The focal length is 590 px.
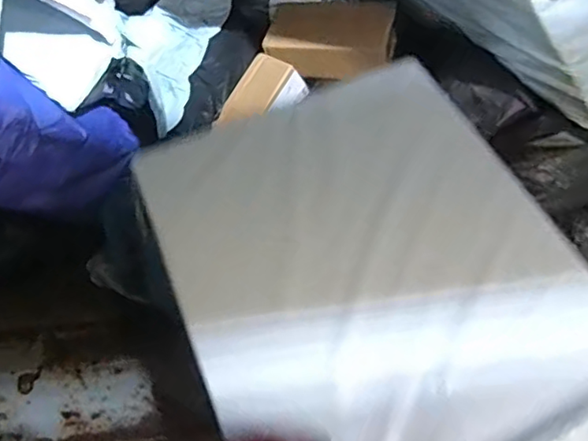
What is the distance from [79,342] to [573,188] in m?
0.546

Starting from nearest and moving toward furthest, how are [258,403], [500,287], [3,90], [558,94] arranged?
1. [258,403]
2. [500,287]
3. [3,90]
4. [558,94]

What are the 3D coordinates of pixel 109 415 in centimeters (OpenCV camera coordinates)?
(-17.8, 18.2, 56.6)

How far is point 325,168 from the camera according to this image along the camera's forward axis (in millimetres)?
475

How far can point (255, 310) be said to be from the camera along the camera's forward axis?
0.428 meters

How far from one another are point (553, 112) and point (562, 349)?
32.4cm

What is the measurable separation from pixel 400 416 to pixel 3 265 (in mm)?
531

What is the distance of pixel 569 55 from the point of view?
592 mm

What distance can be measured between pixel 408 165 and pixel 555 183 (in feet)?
0.800

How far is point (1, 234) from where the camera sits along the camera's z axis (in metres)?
0.563

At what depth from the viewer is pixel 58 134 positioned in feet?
1.808

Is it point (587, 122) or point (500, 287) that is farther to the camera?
point (587, 122)

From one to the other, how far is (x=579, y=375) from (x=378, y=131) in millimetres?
200

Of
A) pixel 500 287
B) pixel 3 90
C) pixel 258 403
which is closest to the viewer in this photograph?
pixel 258 403

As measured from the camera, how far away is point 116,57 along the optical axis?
0.574 meters

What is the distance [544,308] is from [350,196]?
0.138m

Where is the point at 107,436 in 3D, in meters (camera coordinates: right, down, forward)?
(-0.172, 0.194, 0.545)

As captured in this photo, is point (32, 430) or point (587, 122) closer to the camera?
point (32, 430)

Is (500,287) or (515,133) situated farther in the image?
(515,133)

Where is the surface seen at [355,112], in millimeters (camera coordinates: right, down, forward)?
(46, -89, 495)

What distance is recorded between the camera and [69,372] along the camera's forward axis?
61.0 cm

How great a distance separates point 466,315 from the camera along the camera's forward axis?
1.427 feet

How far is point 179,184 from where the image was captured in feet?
1.528
